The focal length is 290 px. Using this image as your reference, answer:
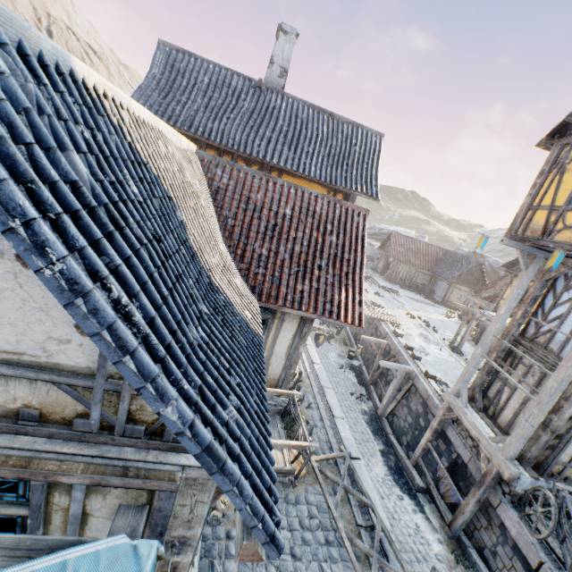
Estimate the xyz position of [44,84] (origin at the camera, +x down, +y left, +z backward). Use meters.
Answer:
(-1.28, 1.53, -1.81)

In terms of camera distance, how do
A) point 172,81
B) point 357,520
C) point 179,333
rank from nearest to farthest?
point 179,333 < point 357,520 < point 172,81

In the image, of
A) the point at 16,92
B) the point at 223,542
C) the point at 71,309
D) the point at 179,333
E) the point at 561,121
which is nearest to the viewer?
the point at 71,309

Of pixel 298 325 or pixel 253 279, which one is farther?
pixel 298 325

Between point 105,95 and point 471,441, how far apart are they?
42.2 feet

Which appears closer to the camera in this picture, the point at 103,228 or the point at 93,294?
the point at 93,294

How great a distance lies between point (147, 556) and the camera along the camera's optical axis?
2203mm

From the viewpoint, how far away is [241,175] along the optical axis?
324 inches

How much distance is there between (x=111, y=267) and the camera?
1760 mm

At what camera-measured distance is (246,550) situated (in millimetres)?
2164

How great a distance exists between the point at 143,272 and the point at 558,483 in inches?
411

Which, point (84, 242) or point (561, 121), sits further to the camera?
point (561, 121)

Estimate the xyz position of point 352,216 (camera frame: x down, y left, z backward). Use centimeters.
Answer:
(-219, -210, -903)

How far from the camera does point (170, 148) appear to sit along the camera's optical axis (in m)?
4.80

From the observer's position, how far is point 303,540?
5578 mm

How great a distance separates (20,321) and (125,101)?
2611 millimetres

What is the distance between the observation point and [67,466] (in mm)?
2369

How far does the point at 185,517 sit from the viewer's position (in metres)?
2.77

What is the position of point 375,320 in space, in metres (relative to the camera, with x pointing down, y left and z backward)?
(2.47, -6.46, -20.56)

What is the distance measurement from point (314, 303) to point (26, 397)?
6005 millimetres

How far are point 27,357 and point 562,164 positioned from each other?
1228 centimetres

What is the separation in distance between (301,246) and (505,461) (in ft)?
27.6

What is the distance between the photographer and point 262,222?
7926mm
